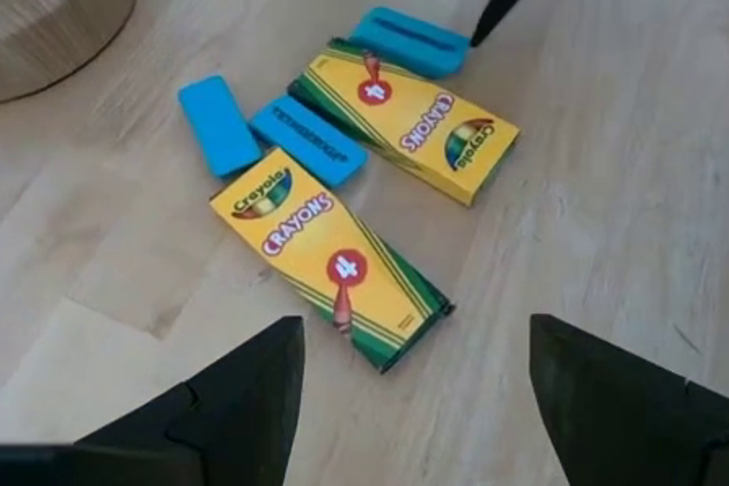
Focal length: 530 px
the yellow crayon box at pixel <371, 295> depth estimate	187 mm
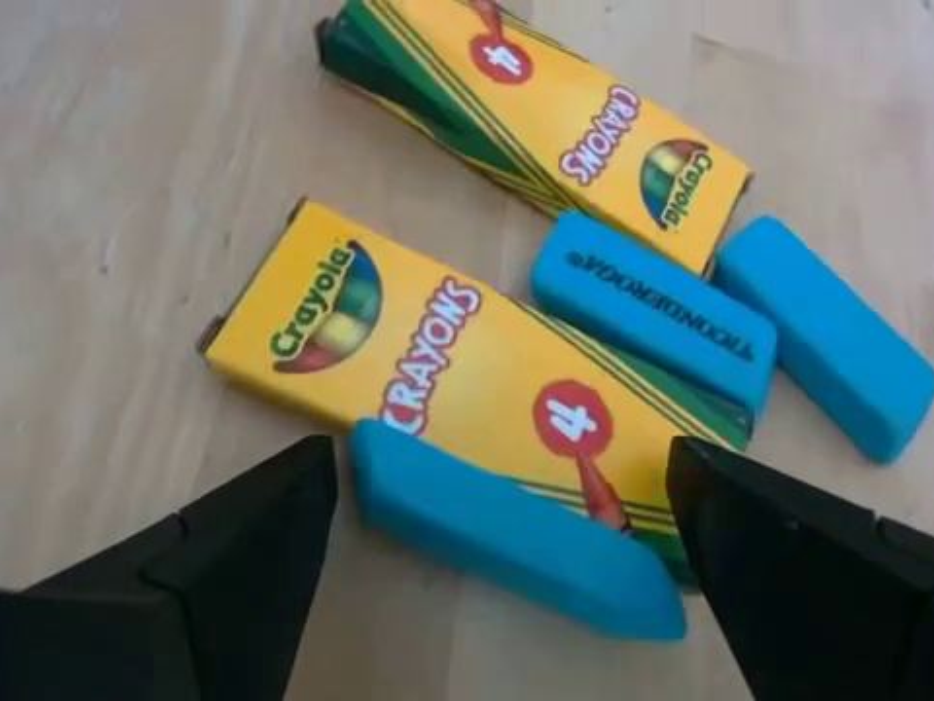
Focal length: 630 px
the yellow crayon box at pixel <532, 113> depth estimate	132 mm
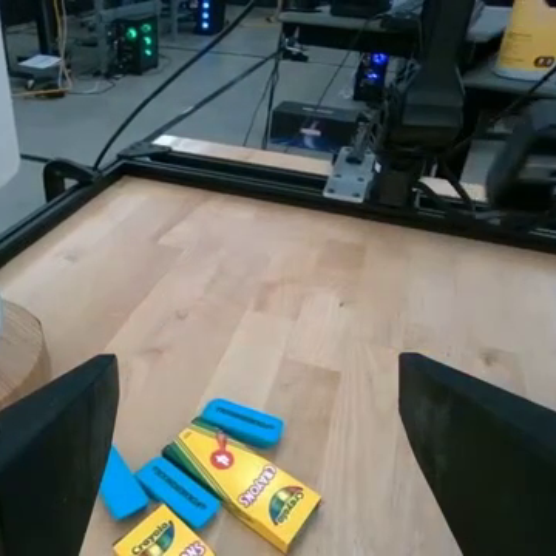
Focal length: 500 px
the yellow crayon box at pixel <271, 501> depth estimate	295 mm
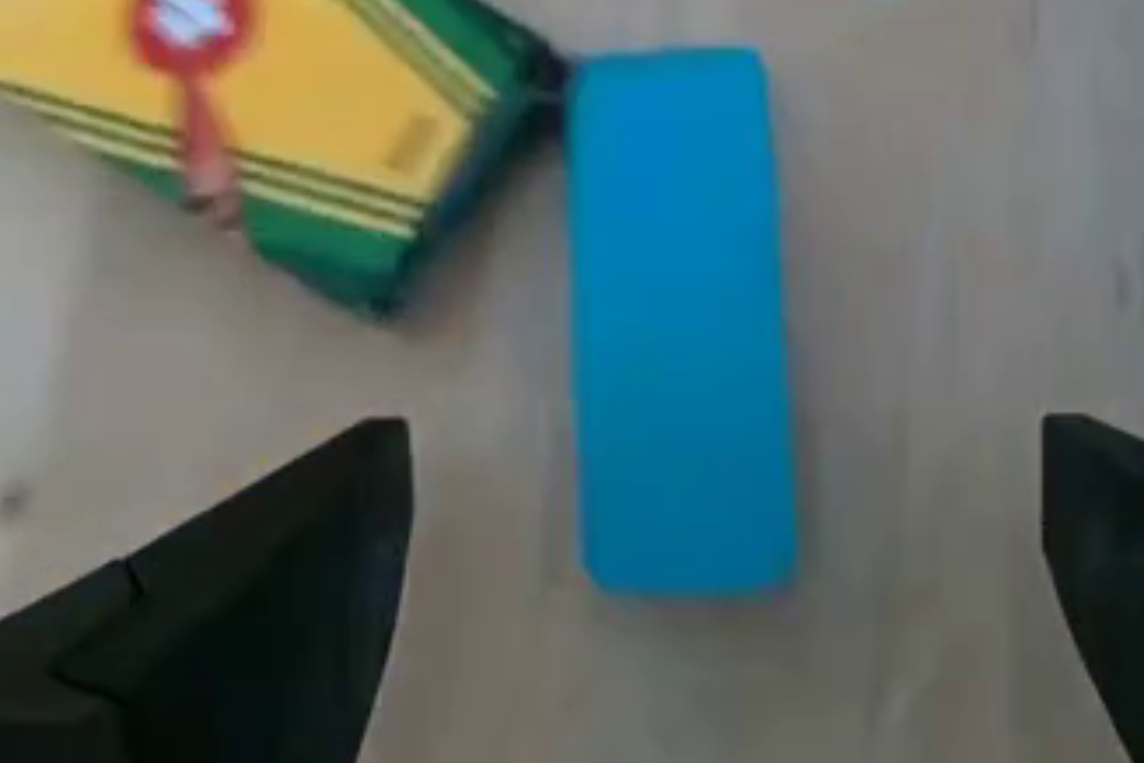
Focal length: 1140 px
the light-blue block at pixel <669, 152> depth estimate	118 mm
